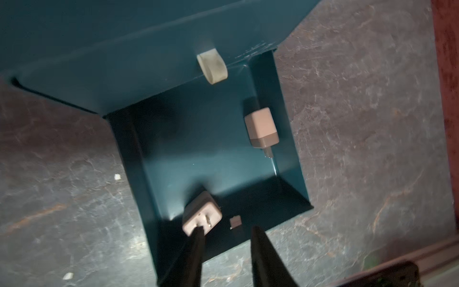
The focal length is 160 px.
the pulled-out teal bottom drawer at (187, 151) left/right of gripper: left
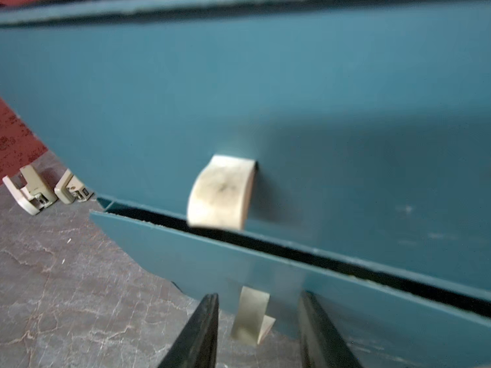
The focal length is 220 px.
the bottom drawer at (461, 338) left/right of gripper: right
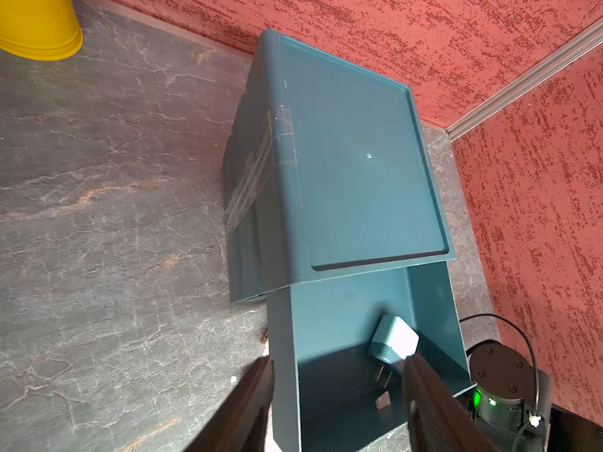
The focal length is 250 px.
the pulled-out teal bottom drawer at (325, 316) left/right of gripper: left
